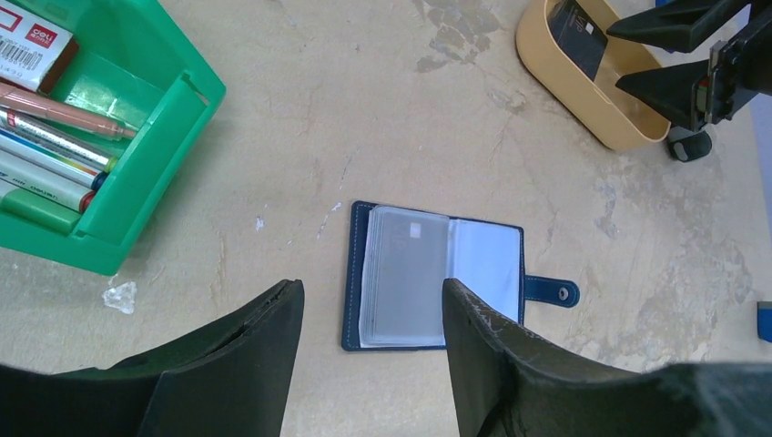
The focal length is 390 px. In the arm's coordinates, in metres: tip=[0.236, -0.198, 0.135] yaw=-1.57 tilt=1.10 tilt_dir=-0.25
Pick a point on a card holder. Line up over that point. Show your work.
Card holder: at (548, 290)
Spot straight below the gripper: (297, 295)
Offset right in the picture ~ 0.201 m
Offset up in the picture ~ 0.006 m
Picture right, in the arm's axes = (cos(yaw), sin(yaw)) = (cos(-1.57), sin(-1.57)) = (0.001, -1.000)
Picture up, in the arm's axes = (-sin(yaw), cos(yaw)) = (1.000, 0.001)
Move = offset right * picture right + offset up * picture up = 0.201 * (0.001, -1.000) + 0.006 * (1.000, 0.001) = (0.006, -0.201) m
New position = tip + move = (0.236, -0.198) + (0.006, -0.201) = (0.242, -0.399) m
Length of the move = sqrt(0.006**2 + (-0.201)**2) = 0.201 m
Lined up already (within 0.02 m)? 0.201 >= 0.02, so no
